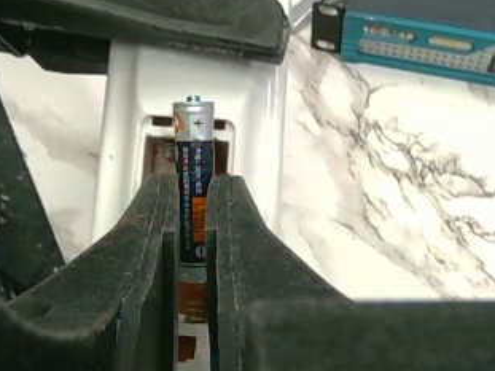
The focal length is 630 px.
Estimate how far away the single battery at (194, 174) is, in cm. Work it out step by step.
True size ≈ 5.1 cm
Edge pixels: (194, 96), (194, 320)
Apparent size = 320 - 96 = 224 px
Depth = focal length * true size / apparent size = 630 * 5.1 / 224 = 14.3 cm
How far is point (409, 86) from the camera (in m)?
0.393
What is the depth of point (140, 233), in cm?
10.4
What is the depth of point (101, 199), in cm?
16.0
